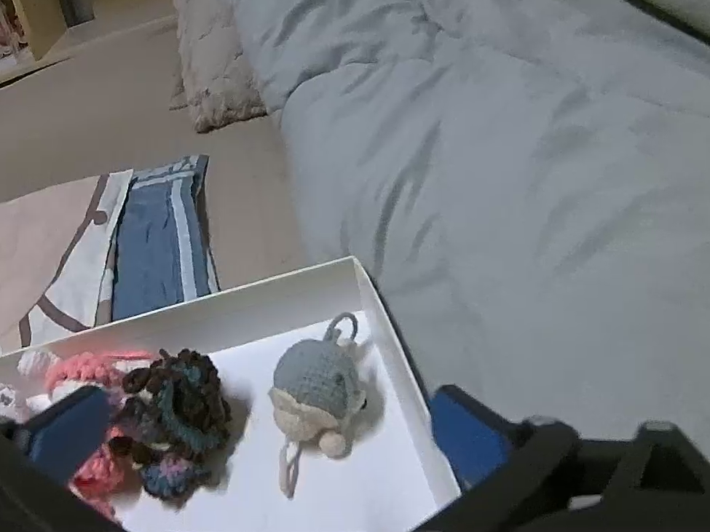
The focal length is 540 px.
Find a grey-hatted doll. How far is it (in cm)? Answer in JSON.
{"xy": [317, 394], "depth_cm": 29.2}
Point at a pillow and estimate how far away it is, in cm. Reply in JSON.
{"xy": [215, 73], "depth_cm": 70.0}
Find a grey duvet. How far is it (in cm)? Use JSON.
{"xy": [518, 69], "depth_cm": 33.2}
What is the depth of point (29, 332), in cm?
44.5
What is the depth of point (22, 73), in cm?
103.3
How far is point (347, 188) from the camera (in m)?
0.399
